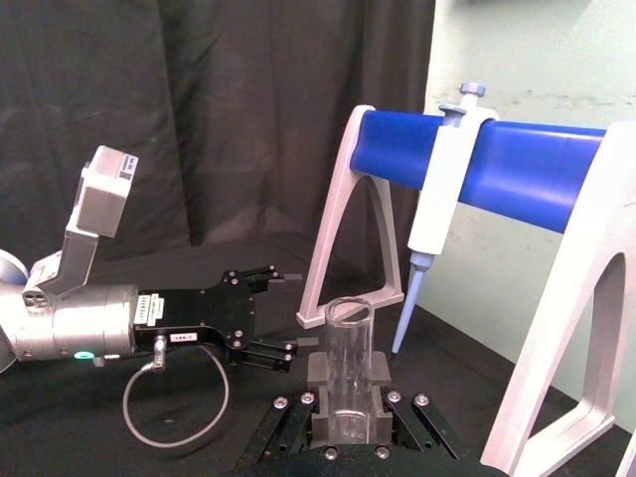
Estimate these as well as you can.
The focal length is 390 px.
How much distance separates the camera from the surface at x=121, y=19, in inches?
22.5 inches
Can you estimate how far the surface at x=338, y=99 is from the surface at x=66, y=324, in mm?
645 millimeters
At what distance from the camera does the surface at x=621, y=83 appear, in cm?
55.1 centimeters
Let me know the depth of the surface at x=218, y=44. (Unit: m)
0.663 meters
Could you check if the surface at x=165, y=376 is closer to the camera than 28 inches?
yep
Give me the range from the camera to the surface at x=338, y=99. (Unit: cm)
78.3 centimeters
